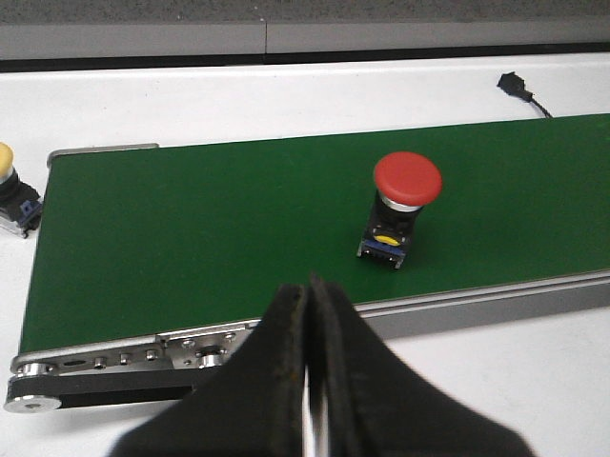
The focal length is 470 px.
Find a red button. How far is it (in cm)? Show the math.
Position in the image: (407, 178)
Edges: (375, 178), (440, 178)
Size in the image = 440 − 375 = 65 px
True size ≈ 3.5 cm
Distance from the camera = focal length × true size ÷ size in the image = 470 × 3.5 ÷ 65 = 25.3 cm
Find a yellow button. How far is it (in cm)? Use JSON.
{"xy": [5, 151], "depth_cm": 33.9}
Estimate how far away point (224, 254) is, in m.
0.309
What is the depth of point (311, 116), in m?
0.491
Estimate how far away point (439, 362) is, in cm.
34.9
